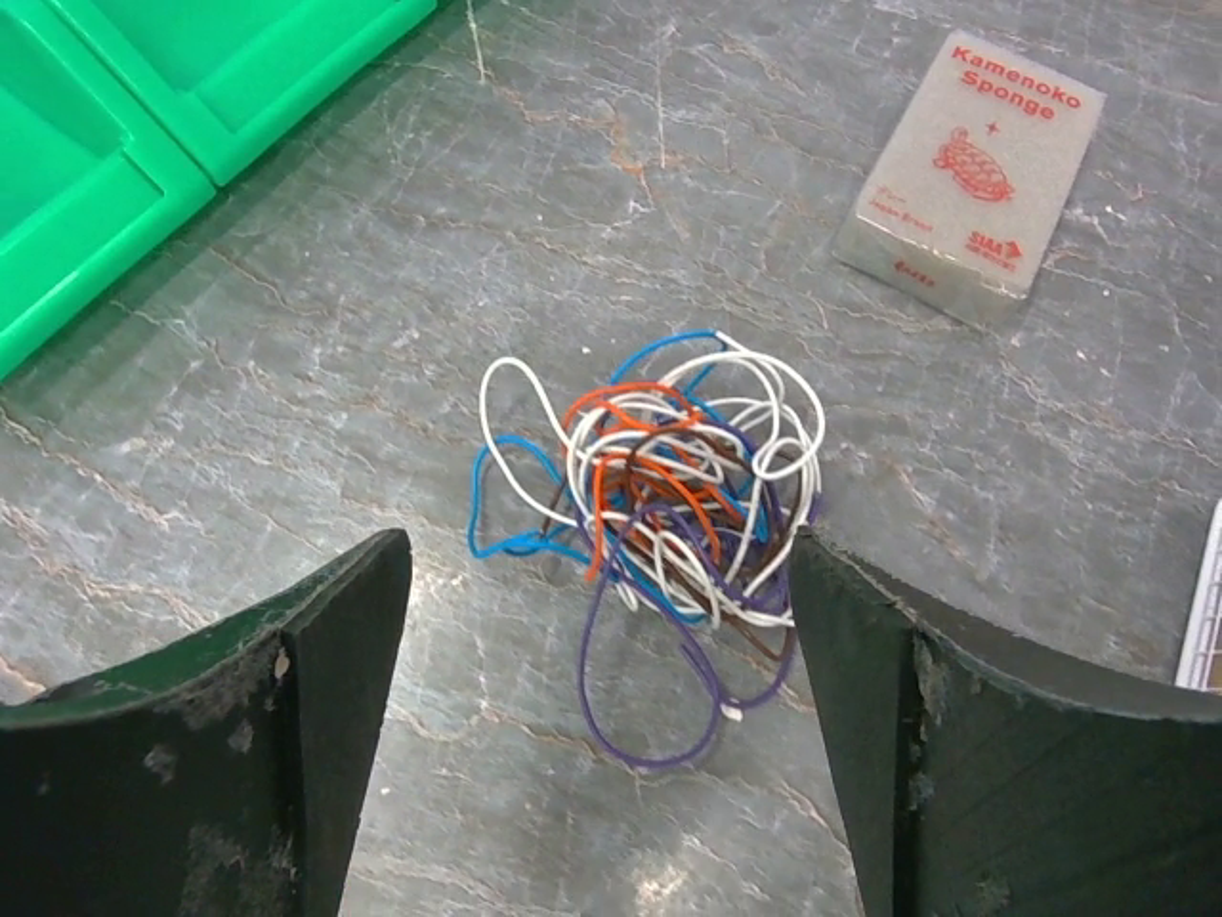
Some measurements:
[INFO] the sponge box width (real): 68 mm.
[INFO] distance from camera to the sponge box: 279 mm.
